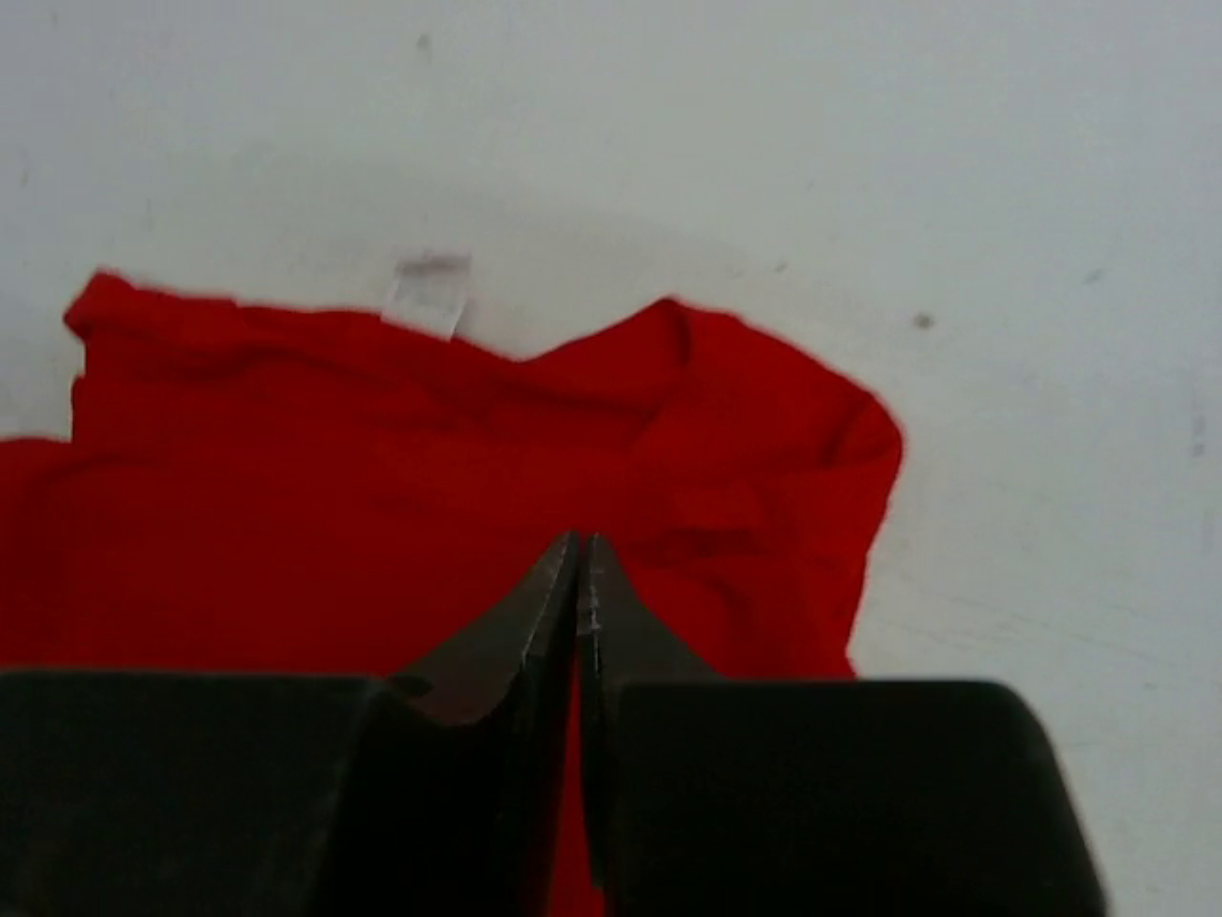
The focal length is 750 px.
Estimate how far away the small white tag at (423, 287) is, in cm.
25.3
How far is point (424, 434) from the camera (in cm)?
22.8
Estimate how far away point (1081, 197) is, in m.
0.281
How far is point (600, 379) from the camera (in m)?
0.235
